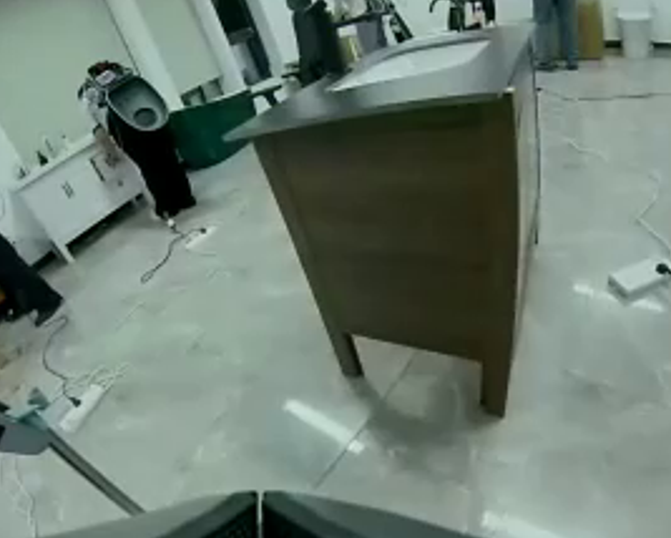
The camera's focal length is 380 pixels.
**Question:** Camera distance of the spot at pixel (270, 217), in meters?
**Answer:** Its depth is about 2.113 meters.

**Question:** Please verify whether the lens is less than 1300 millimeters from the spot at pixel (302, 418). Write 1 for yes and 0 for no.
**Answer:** 1

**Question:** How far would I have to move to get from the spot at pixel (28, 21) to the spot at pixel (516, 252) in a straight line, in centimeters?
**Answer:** About 385.7 centimeters, straight-line.

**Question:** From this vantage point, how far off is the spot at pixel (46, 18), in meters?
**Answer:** That's 2.388 meters.

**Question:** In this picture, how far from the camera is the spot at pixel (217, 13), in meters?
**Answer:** Approximately 3.691 meters.

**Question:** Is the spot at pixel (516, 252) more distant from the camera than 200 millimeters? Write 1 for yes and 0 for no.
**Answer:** 1

